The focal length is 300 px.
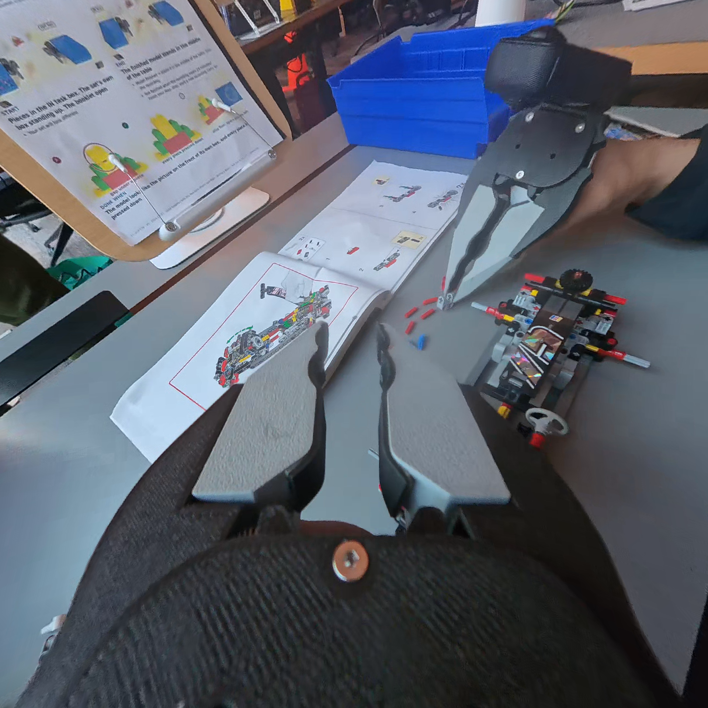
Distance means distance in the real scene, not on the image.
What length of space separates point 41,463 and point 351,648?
0.418 metres

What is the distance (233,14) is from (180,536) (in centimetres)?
227.3

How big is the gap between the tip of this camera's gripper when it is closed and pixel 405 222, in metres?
0.299

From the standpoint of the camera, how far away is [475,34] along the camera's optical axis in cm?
49.7

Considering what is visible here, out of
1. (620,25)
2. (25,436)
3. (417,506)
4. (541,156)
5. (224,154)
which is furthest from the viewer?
(620,25)

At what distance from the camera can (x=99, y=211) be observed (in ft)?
1.129

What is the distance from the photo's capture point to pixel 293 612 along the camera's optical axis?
44 millimetres

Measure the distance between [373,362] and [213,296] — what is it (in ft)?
0.821

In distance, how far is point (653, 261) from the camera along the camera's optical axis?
0.935 feet

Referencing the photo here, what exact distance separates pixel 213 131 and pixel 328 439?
0.446 m

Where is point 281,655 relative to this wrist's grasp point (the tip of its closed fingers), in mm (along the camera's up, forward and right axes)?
(-56, -112, -10)

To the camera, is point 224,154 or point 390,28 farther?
point 390,28

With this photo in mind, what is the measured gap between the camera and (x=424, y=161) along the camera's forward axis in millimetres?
486

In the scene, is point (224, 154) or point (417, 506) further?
point (224, 154)

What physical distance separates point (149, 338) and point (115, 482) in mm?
178

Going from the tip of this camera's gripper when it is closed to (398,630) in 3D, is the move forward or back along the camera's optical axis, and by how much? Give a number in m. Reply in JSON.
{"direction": "back", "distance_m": 0.110}

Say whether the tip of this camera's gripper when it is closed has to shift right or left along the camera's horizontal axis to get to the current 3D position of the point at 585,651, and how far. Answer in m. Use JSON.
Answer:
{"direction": "right", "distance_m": 0.032}

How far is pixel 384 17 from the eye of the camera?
2777 millimetres

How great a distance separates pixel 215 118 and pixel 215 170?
0.073 metres

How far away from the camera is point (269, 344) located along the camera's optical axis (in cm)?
31.5

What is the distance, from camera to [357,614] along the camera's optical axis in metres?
0.044

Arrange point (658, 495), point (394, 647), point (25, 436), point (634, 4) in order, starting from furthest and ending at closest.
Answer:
point (634, 4) → point (25, 436) → point (658, 495) → point (394, 647)

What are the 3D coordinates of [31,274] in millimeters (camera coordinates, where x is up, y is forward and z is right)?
(259, 974, -1057)

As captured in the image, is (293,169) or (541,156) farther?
(293,169)

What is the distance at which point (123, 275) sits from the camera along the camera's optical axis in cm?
48.0

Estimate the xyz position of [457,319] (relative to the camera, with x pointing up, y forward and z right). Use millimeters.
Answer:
(34, 296, 103)

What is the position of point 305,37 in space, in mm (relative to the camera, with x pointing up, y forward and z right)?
(1724, 1620, -266)
